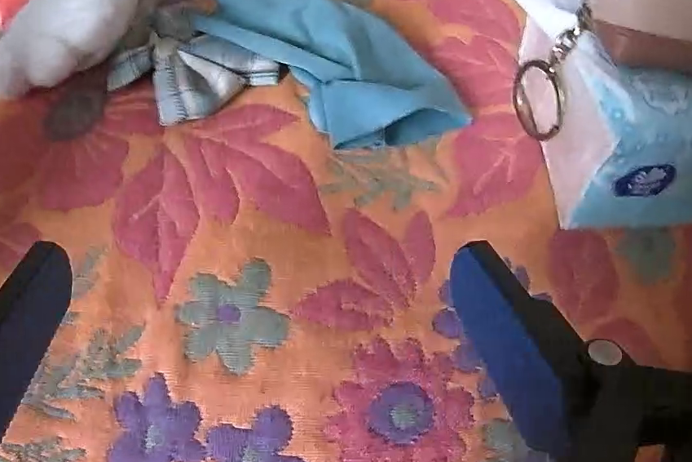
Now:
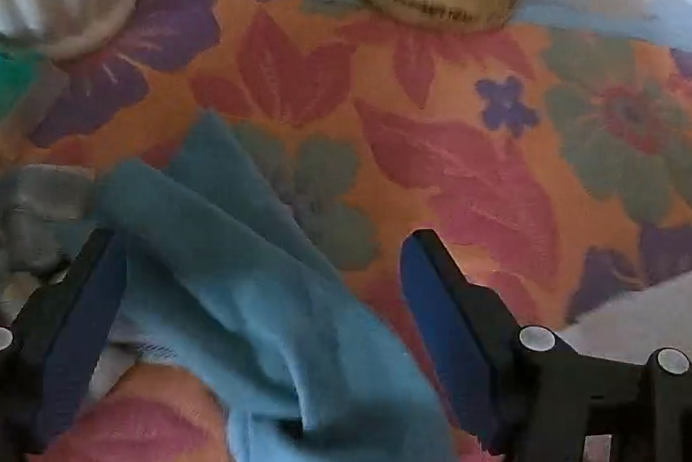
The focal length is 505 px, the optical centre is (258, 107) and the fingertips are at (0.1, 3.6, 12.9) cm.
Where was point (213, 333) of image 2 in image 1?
[292, 46]
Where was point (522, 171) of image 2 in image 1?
out of view
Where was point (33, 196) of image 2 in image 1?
[171, 15]
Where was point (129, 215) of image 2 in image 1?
[233, 1]
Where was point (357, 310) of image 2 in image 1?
[381, 23]
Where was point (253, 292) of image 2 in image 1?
[314, 11]
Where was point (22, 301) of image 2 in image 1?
[169, 51]
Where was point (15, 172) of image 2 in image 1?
[155, 12]
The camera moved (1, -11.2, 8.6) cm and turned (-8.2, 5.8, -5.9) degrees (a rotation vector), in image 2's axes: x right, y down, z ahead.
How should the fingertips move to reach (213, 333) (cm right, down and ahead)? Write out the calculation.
In image 1: (292, 46)
Lens distortion: significant, but it mostly cancels in the depth
Without the rotation = (292, 46) rotated by (8.2, -5.8, 5.9) degrees = (251, -28)
Disparity in y = -28 − 333 = -361 px
Pixels from centre = -28 − 107 = -135 px
Depth = (focal length × move down − pixels from centre × move ahead) ÷ disparity = (505 × (-11.2) − (-135) × 8.6) ÷ (-361) = (-5656 − (-1161)) ÷ (-361) = -4495 ÷ (-361) = 12.5 cm
Right of the camera ≈ -1.2 cm
Down from the camera ≈ 6.0 cm
Offset = (right, down, depth) − fingertips = (-1.2, 6.0, 12.5) − (0.1, 3.6, 12.9) = (-1.3, 2.4, -0.4) cm
Would closing now pinch that exact spot? no
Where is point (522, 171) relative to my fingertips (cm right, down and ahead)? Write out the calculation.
In image 1: out of view, so can't triangulate
Depth by eye ≈ 16.8 cm
Right of the camera ≈ 9.8 cm
Down from the camera ≈ 2.4 cm
Offset = (right, down, depth) − fingertips = (9.8, 2.4, 16.8) − (0.1, 3.6, 12.9) = (9.7, -1.2, 3.9) cm
Would closing now pinch that exact spot? no
